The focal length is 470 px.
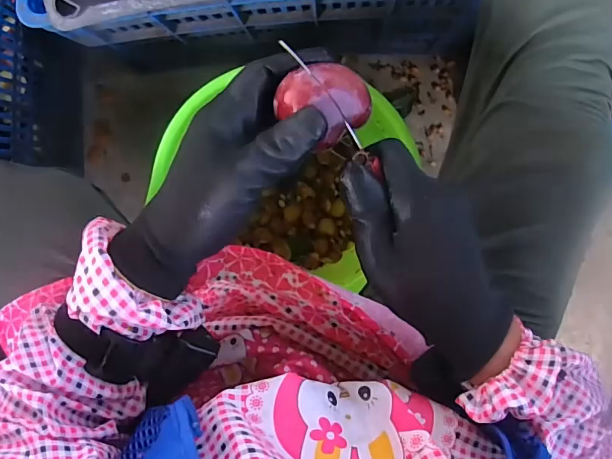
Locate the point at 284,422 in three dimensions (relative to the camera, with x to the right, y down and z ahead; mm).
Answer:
(-11, 114, 261)

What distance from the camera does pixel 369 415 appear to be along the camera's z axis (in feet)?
0.901

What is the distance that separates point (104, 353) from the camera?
27.0cm

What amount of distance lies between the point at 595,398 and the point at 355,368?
0.188 m

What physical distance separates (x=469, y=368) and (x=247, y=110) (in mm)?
205

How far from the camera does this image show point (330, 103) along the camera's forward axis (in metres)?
0.250

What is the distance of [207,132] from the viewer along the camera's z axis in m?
0.248

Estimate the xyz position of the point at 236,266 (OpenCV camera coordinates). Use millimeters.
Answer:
(-66, 35, 440)

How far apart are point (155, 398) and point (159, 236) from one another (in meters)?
0.132

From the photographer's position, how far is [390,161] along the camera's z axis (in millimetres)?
266

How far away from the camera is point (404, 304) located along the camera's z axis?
265 mm

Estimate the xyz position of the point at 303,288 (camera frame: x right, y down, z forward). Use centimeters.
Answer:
(-0.2, 5.4, 43.0)

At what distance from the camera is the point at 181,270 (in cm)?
28.6

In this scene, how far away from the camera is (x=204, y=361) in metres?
0.311

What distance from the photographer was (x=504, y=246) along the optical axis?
0.303 metres
